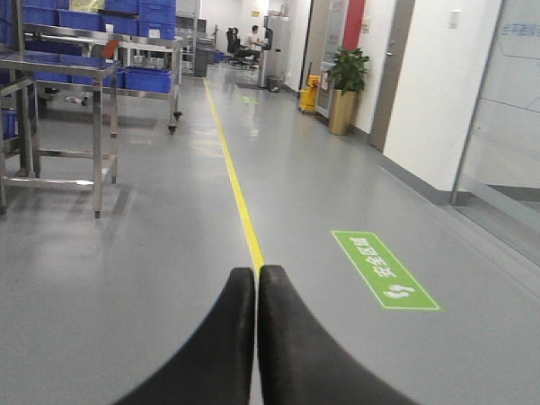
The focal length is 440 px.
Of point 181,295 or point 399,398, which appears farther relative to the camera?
point 181,295

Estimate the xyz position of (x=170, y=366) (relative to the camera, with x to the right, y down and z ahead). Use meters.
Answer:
(-0.016, 0.026, 0.071)

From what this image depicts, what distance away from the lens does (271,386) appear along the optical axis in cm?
8.1

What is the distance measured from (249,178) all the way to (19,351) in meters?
2.11

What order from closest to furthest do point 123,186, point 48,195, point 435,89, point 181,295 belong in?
point 181,295 < point 48,195 < point 123,186 < point 435,89

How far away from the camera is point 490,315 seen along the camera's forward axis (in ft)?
6.42

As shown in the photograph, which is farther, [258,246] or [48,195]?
[48,195]

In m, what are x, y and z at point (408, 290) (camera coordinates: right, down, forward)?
(0.627, 0.398, 2.052)

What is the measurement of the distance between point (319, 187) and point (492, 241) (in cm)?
116.8

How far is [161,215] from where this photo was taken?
243.9cm

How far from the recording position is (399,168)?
3786 mm

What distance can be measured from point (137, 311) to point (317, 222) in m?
1.32

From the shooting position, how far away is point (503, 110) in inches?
110.85

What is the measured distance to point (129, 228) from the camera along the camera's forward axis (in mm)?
2245

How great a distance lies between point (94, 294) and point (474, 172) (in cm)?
252.9

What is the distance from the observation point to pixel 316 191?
318.7cm

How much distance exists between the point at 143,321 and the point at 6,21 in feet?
6.14

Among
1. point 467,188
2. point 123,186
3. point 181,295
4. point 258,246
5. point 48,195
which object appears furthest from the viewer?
point 467,188

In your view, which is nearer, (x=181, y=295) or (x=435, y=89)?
(x=181, y=295)

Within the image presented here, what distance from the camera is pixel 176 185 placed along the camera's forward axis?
292.4 centimetres

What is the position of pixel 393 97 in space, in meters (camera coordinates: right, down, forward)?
(1.224, -1.046, 4.418)

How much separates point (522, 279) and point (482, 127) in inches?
43.93

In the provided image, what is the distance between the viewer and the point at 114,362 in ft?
4.50
